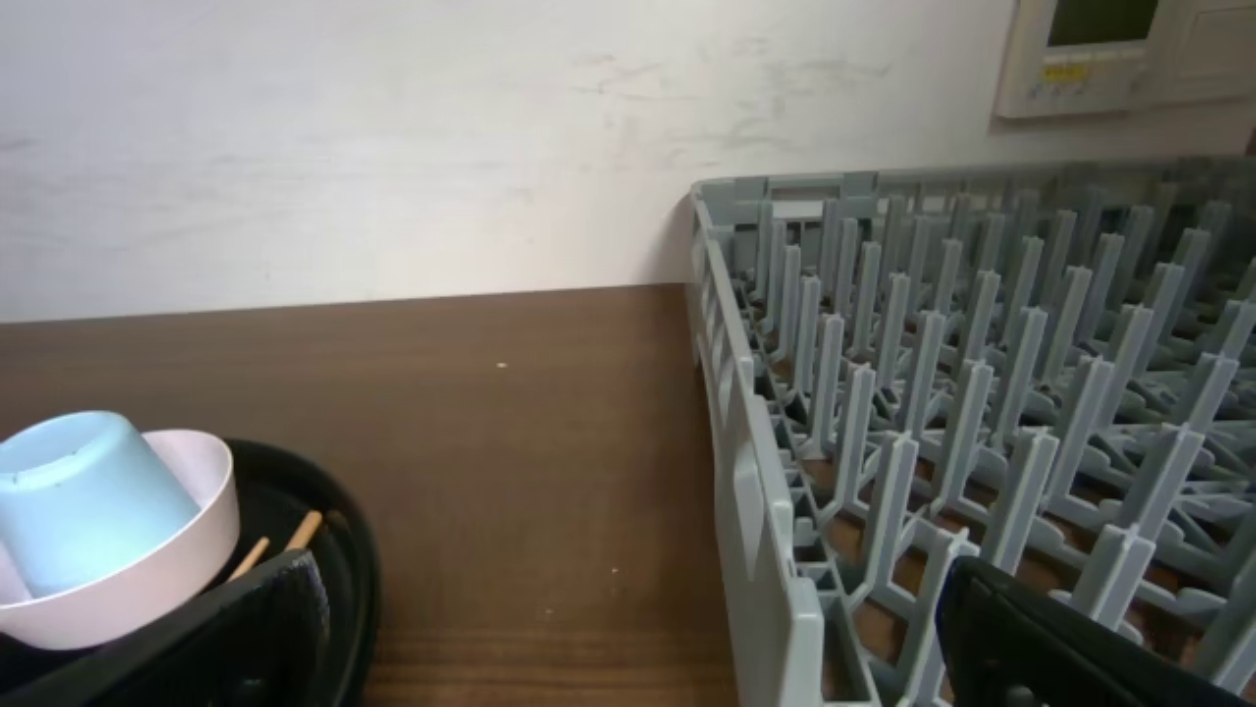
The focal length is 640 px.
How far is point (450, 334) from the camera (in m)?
0.572
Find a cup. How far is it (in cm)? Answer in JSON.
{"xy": [99, 503], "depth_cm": 28.4}
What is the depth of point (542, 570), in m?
0.325
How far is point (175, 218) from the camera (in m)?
0.607
